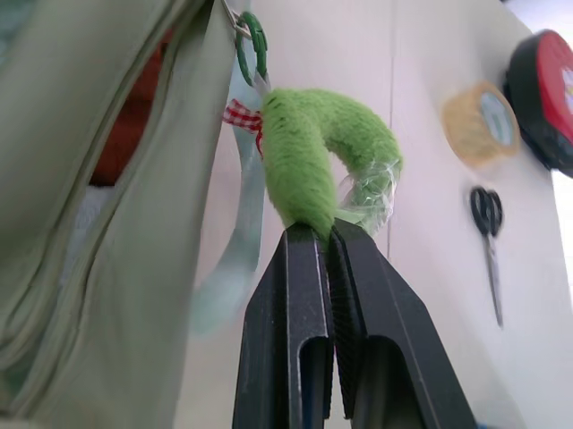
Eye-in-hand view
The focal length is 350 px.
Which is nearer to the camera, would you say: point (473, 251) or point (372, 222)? Between point (473, 251) and point (372, 222), the lens is nearest to point (372, 222).
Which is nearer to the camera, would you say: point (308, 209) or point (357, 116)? Between point (308, 209) and point (357, 116), the lens is nearest to point (308, 209).
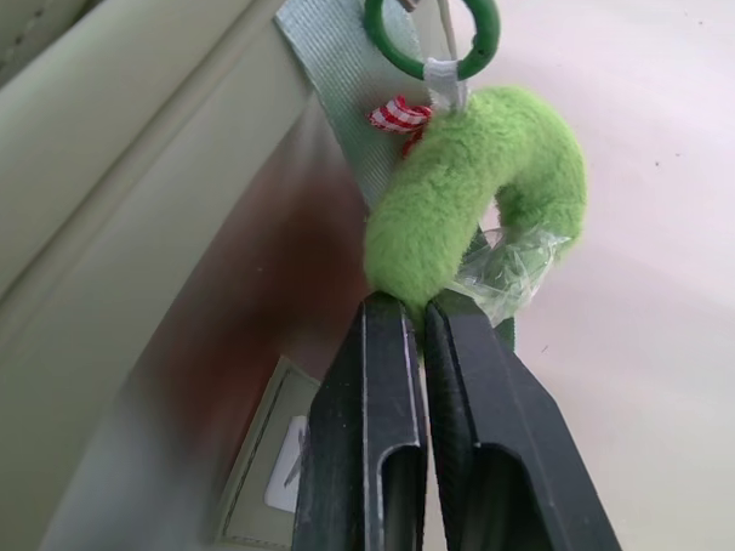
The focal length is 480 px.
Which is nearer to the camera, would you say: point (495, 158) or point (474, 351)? Between point (495, 158) and point (474, 351), the lens is nearest to point (474, 351).
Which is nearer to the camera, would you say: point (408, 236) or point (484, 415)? Between point (408, 236) and point (484, 415), the lens is nearest to point (484, 415).
